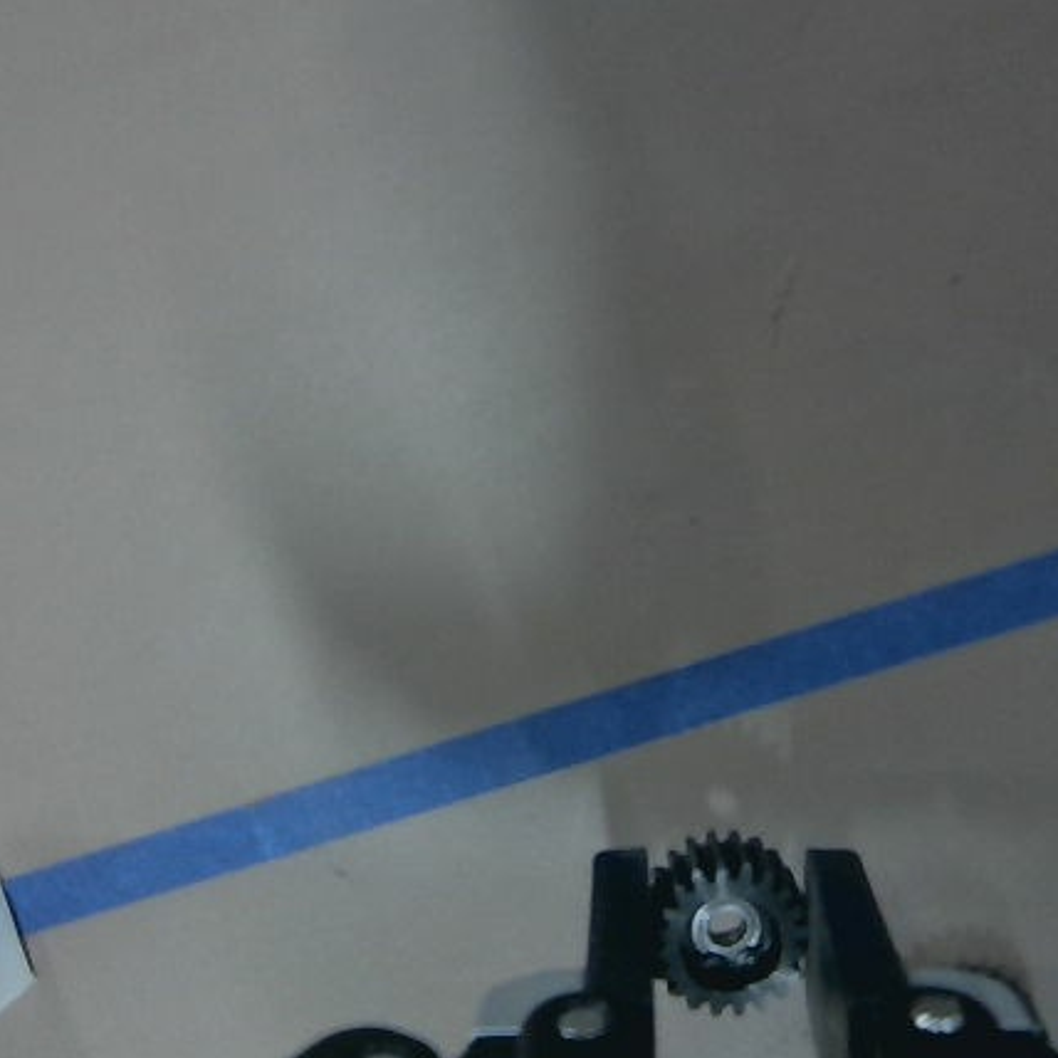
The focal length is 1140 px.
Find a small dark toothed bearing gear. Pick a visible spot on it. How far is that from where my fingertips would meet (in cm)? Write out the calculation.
Where the fingertips would meet: pixel (725, 921), depth ≈ 16.0 cm
Small dark toothed bearing gear: pixel (732, 903), depth ≈ 14.6 cm
Ahead = object depth − fingertip depth = 14.6 − 16.0 = -1.4 cm
Right of the fingertips ≈ 0.0 cm
Down from the fingertips ≈ -0.8 cm
Straight-line distance = √(ahead² + right² + down²) = √((-1.4)² + 0.0² + (-0.8)²) = 1.6 cm
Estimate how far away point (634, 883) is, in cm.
14.6
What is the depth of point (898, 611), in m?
0.16
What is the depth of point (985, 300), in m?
0.15
